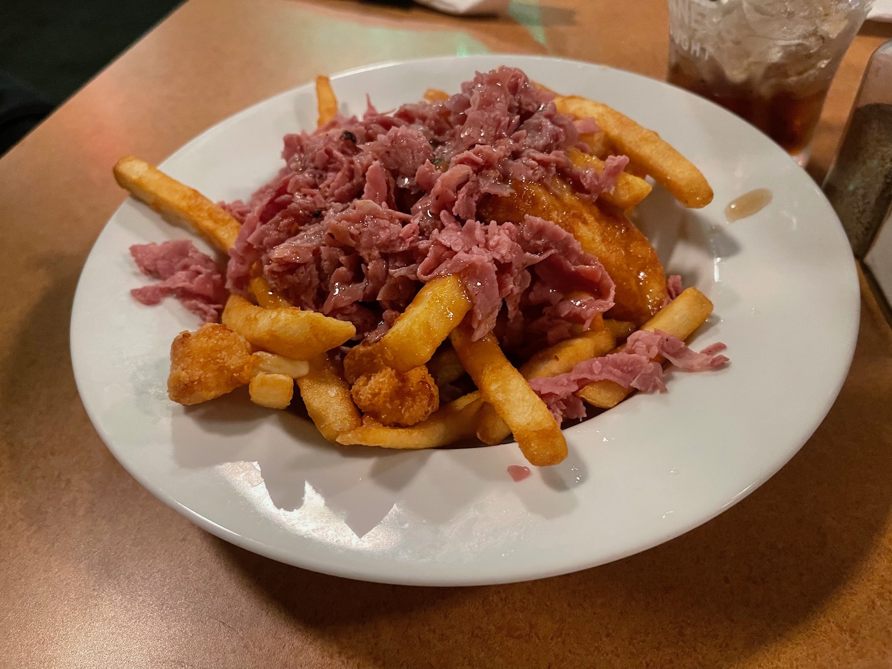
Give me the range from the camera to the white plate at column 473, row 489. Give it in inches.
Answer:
10.1
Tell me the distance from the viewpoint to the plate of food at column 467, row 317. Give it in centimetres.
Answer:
27.9
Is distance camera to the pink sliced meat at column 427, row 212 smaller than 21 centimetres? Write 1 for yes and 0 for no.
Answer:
0
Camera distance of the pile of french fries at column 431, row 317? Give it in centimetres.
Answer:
26.2
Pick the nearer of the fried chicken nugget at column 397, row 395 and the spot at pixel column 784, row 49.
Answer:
fried chicken nugget at column 397, row 395
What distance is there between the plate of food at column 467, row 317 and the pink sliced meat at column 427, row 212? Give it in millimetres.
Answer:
47
